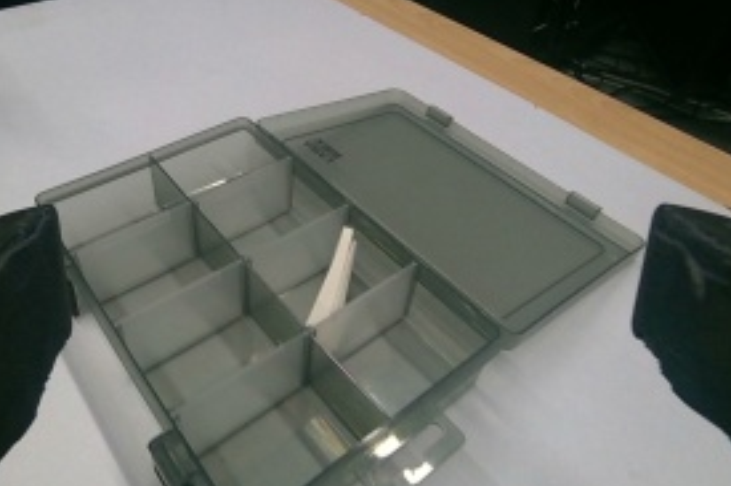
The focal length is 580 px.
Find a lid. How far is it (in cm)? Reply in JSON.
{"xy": [506, 232], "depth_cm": 33.8}
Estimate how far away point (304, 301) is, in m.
0.296
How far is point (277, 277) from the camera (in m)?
0.290
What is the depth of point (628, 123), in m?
0.454
